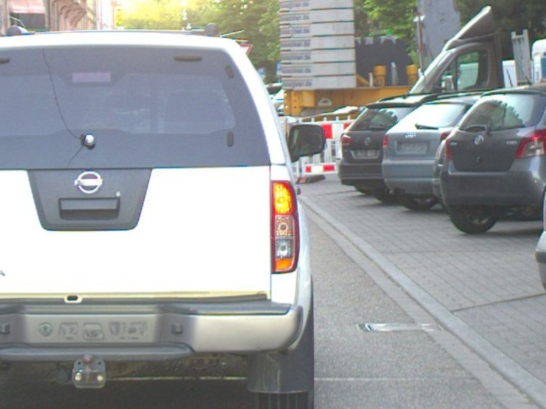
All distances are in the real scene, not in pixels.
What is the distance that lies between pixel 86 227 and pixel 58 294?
0.29 meters

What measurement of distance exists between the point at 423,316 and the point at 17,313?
305 inches

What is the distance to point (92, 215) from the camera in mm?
10050

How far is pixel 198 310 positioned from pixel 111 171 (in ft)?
2.16

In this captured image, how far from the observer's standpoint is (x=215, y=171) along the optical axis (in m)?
10.1

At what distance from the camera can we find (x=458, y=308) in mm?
17847

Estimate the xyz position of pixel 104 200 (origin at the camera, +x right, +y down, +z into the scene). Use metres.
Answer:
(-0.68, -0.01, 10.02)

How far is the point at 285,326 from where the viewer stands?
32.8ft

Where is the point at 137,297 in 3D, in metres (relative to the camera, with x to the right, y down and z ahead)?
(-0.54, 0.37, 10.07)

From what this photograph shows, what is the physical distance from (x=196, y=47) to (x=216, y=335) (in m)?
1.20

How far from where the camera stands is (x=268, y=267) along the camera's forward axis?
33.0 ft

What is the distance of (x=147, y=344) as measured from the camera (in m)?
10.0

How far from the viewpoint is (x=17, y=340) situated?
398 inches

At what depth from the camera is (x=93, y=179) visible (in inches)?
394

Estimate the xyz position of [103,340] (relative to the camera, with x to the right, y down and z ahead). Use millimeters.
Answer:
(-684, 546, 10081)

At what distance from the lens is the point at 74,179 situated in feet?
33.0
